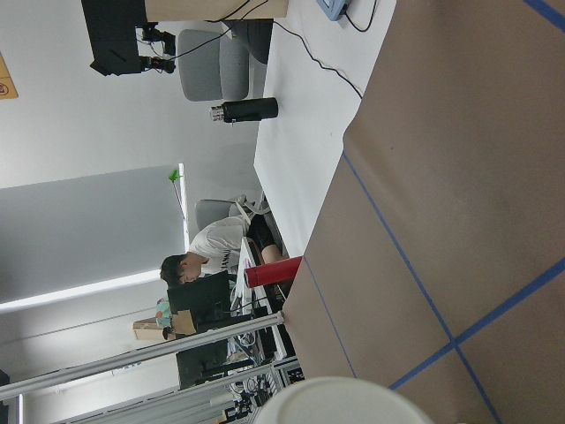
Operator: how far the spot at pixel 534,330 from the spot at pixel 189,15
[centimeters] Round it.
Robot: about 108 centimeters
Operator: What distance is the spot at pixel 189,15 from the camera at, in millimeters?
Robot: about 1112 millimeters
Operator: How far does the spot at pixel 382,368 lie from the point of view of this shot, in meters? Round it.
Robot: about 0.82 meters
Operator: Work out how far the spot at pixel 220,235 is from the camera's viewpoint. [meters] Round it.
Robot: about 2.75 meters
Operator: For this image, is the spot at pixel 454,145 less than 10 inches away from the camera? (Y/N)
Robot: N
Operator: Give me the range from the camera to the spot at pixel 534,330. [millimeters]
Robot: about 460 millimeters
